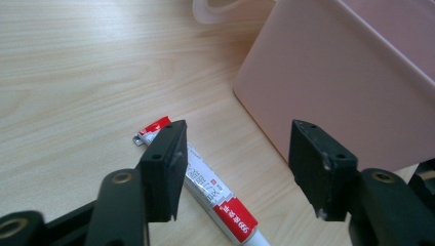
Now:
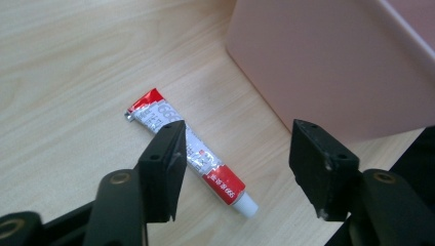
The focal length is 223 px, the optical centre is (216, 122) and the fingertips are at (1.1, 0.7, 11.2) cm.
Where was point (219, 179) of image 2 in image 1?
[231, 212]
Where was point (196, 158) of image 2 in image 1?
[208, 187]
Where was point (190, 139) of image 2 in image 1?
[201, 167]
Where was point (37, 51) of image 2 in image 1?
[53, 69]
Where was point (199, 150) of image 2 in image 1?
[211, 179]
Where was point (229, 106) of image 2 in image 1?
[236, 142]
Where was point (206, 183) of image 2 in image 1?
[216, 218]
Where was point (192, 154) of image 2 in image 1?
[204, 182]
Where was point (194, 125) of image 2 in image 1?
[204, 156]
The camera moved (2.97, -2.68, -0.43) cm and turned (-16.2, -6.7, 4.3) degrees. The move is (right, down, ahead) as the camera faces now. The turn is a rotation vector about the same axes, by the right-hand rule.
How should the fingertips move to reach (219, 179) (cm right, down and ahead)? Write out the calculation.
Match in image 1: (231, 212)
Lens distortion: small
Corrected for the turn = (231, 212) rotated by (16.2, 6.7, -4.3) degrees = (260, 143)
Parallax in x = 260 - 219 = 41 px
Pixels from centre = 260 - 216 = 44 px
Depth = (focal length * move right - pixels from centre * move ahead) / parallax = (223 * 2.97 - 44 * (-0.43)) / 41 = (662.31 - (-18.92)) / 41 = 681.23 / 41 = 16.6 cm
Right of the camera = (x - centre x) * depth / focal length = (219 - 216) * 16.6 / 223 = 0.2 cm
Down from the camera = (y - centre y) * depth / focal length = (179 - 122) * 16.6 / 223 = 4.2 cm
From the fingertips = (right, down, depth) - fingertips = (0.2, 4.2, 16.6) - (1.1, 0.7, 11.2) = (-0.9, 3.5, 5.4) cm
Between the fingers? no
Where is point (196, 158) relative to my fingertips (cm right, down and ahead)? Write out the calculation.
Match in image 1: (208, 187)
Lens distortion: small
Corrected for the turn = (208, 187) rotated by (16.2, 6.7, -4.3) degrees = (236, 122)
Parallax in x = 236 - 196 = 40 px
Pixels from centre = 236 - 216 = 20 px
Depth = (focal length * move right - pixels from centre * move ahead) / parallax = (223 * 2.97 - 20 * (-0.43)) / 40 = (662.31 - (-8.6)) / 40 = 670.91 / 40 = 16.8 cm
Right of the camera = (x - centre x) * depth / focal length = (196 - 216) * 16.8 / 223 = -1.5 cm
Down from the camera = (y - centre y) * depth / focal length = (158 - 122) * 16.8 / 223 = 2.7 cm
From the fingertips = (right, down, depth) - fingertips = (-1.5, 2.7, 16.8) - (1.1, 0.7, 11.2) = (-2.6, 2.0, 5.6) cm
Between the fingers? no
